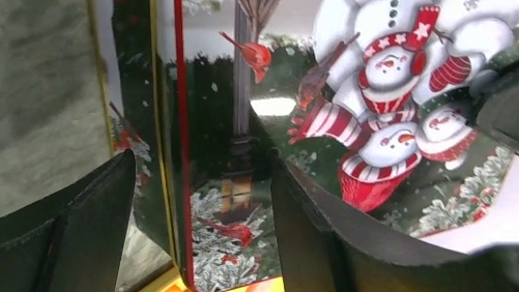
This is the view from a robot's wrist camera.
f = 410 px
Verify: TCP axis passes within 1 inch of the lid at 375,71.
(A) Yes
(B) No
(B) No
how far till the fingertips are even with the lid at 375,71
Roughly is fine.
1 inch
